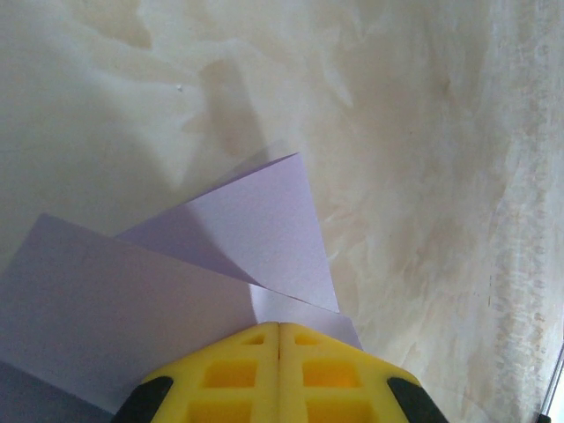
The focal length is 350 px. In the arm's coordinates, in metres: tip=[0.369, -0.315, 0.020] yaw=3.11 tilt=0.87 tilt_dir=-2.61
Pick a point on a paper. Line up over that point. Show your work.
Paper: at (256, 229)
Where the gripper would land: (268, 336)
Offset right in the image ≈ -0.007 m
Offset up in the image ≈ 0.030 m
Image right, in the arm's axes = (cos(yaw), sin(yaw)) = (cos(3.11), sin(3.11)) = (-1.000, 0.032)
Image up, in the arm's axes = (-sin(yaw), cos(yaw)) = (-0.032, -1.000)
Move = offset right · image right + offset up · image up = -0.007 · (-1.000, 0.032) + 0.030 · (-0.032, -1.000) = (0.006, -0.030) m
New position = tip + move = (0.369, -0.315) + (0.006, -0.030) = (0.375, -0.345) m
Distance to move = √(0.006² + (-0.030)²) = 0.031 m
Lined up to begin with (within 0.02 m)? 0.031 ≥ 0.02, so no
